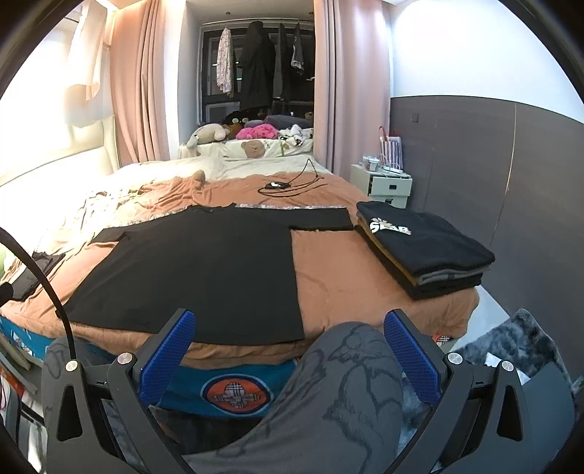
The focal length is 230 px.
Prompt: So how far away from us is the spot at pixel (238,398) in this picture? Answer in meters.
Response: 0.436

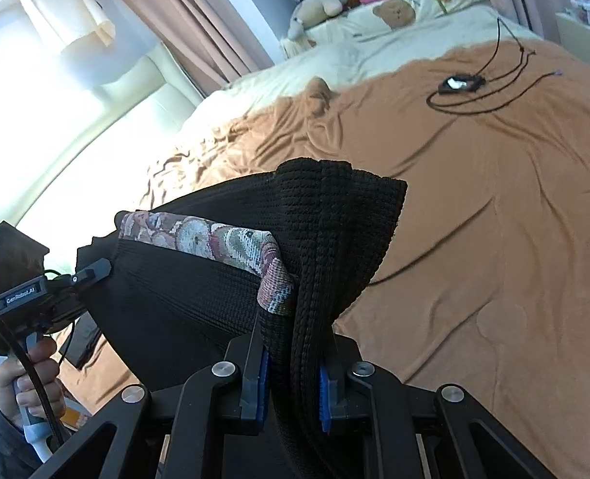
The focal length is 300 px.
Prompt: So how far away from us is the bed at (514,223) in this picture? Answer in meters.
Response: 0.302

